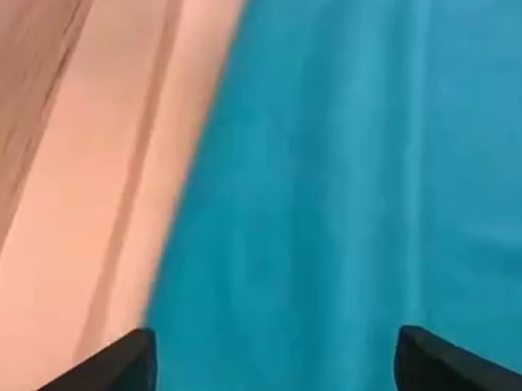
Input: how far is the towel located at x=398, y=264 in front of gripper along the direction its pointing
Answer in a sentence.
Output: The towel is 118 mm ahead.
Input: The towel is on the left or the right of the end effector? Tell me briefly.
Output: Right, judging by the image.
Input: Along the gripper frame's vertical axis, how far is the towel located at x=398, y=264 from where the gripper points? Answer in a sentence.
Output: Go 24 mm down.
